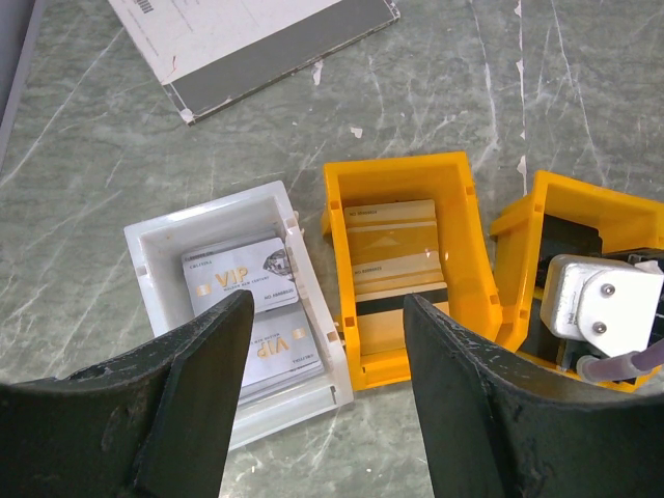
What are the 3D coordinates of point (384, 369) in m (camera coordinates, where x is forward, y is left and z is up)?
(0.325, -0.043, -0.095)

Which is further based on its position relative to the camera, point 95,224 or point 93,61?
point 93,61

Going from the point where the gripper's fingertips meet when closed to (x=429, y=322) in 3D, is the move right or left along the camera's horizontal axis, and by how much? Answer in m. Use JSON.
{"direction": "right", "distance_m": 0.025}

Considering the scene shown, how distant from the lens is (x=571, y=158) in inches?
17.04

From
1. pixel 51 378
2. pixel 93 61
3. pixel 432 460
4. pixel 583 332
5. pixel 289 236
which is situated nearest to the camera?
pixel 432 460

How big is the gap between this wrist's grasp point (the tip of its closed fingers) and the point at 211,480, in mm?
70

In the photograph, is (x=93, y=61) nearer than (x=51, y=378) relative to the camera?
No

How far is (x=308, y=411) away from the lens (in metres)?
0.320

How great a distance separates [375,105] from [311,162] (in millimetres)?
93

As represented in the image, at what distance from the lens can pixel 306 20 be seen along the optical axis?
1.381 feet

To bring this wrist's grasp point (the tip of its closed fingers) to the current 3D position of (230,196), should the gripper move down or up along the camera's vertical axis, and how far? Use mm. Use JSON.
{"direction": "up", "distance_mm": 60}

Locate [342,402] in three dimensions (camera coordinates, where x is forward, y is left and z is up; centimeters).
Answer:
(32.5, -0.9, -12.1)

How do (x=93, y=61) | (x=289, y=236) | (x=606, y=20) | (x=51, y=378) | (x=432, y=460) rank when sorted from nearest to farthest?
1. (x=432, y=460)
2. (x=289, y=236)
3. (x=51, y=378)
4. (x=93, y=61)
5. (x=606, y=20)

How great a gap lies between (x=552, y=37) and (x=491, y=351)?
0.508 m

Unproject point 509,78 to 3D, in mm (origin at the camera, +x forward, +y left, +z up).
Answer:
(445, -197, 191)

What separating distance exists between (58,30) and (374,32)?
1.043 feet

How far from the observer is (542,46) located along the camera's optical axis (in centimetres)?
45.8

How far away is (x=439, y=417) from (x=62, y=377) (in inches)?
13.94

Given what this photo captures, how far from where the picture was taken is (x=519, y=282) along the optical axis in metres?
0.322

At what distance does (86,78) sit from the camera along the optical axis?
15.38 inches

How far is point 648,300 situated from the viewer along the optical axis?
194 millimetres

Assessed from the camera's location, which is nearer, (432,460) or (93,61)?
(432,460)

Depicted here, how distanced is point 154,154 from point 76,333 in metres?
0.175

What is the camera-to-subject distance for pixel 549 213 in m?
0.379

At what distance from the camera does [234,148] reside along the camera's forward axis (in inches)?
15.49

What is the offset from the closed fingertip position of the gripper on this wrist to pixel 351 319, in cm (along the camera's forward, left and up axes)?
(14.9, -1.3, -3.1)

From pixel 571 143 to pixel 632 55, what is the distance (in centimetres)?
14.8
